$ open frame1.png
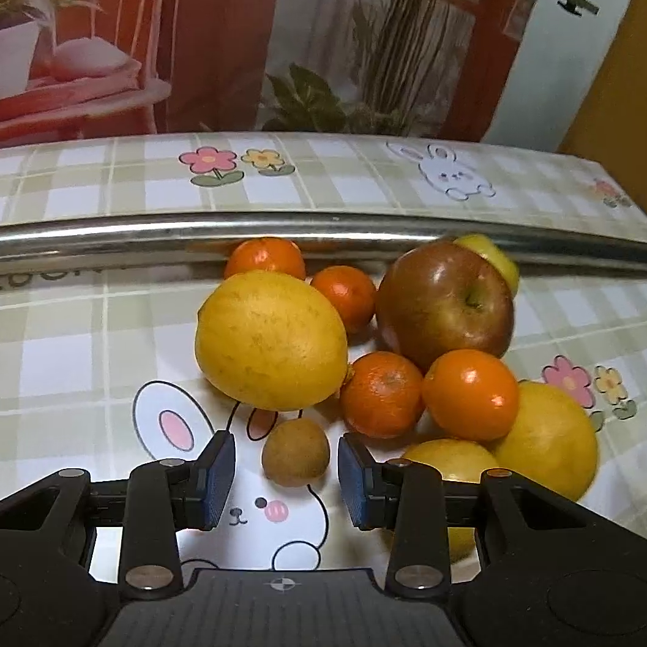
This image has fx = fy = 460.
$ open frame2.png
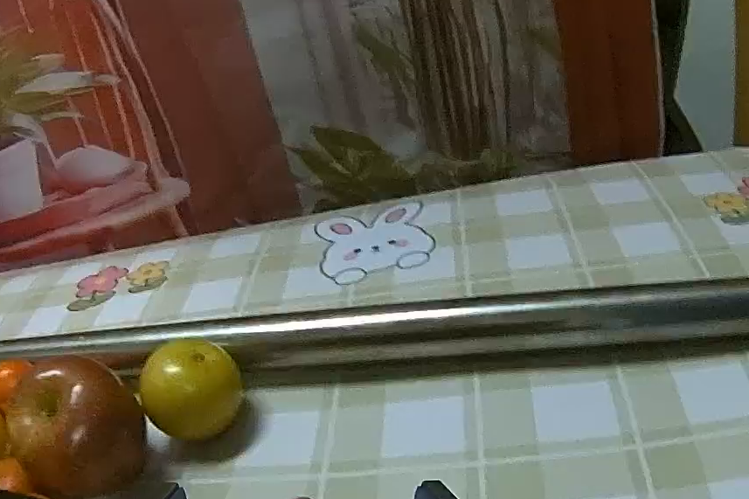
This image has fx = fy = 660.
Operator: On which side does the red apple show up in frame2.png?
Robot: Left
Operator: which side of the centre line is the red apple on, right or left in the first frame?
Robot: Right
